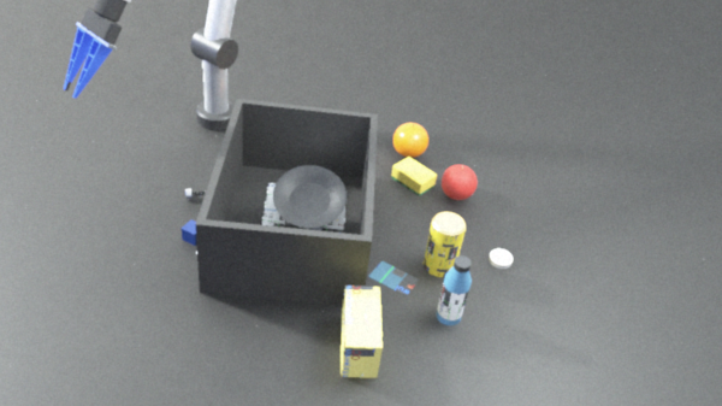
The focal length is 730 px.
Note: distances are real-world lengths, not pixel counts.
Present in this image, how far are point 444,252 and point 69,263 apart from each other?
2.303 feet

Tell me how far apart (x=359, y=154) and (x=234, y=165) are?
0.910 feet

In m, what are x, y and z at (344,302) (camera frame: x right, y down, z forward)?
(-0.028, 0.175, 1.277)

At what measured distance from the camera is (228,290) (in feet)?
4.422

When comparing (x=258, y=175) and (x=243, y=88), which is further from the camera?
(x=243, y=88)

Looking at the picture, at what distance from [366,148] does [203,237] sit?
0.475m

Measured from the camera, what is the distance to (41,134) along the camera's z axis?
1.668 meters

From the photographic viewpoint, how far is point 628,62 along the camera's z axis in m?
2.251

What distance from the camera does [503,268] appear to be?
1477 mm

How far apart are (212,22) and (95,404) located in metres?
0.838

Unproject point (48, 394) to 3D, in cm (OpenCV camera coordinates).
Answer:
(-48.7, 29.9, 116.7)

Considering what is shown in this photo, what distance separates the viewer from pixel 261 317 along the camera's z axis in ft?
4.342

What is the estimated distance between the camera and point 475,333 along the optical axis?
1341mm

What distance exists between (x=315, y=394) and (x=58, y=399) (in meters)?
0.399

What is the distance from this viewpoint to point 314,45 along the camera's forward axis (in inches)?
83.30

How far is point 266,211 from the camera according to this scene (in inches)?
56.59

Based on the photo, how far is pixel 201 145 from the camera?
5.565 ft

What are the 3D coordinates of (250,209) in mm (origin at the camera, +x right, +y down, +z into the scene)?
(-230, 13, 1540)

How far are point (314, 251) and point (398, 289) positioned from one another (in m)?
0.219
